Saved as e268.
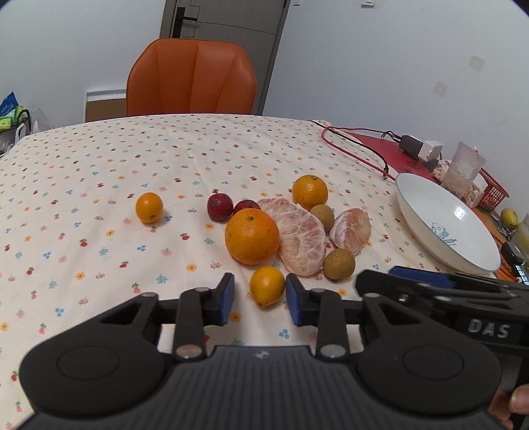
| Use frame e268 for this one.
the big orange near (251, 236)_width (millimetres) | 42 |
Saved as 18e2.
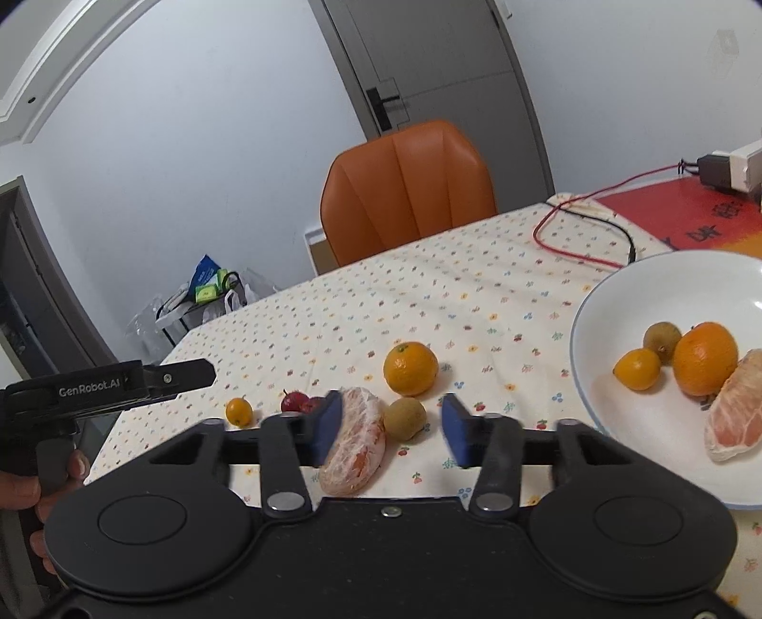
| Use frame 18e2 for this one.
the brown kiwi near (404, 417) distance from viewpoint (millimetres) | 218 |
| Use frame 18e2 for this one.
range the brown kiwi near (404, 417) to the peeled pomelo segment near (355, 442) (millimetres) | 35 |
